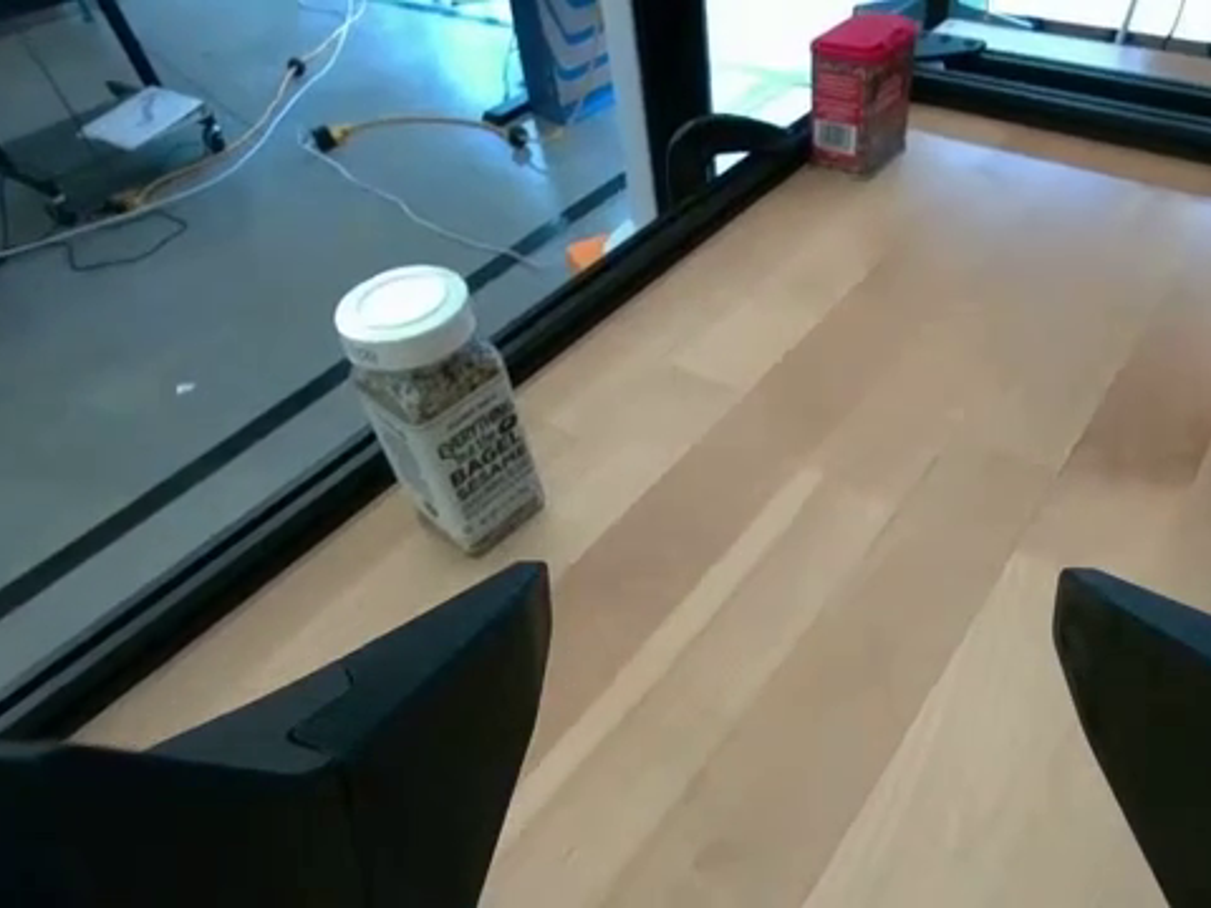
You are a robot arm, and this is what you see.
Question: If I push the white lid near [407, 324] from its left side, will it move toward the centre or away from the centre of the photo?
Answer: Toward the centre.

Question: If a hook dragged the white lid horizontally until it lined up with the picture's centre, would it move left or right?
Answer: Right.

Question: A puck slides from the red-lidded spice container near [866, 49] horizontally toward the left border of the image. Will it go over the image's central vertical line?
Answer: Yes.

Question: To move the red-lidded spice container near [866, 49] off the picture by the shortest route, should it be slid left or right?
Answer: Right.

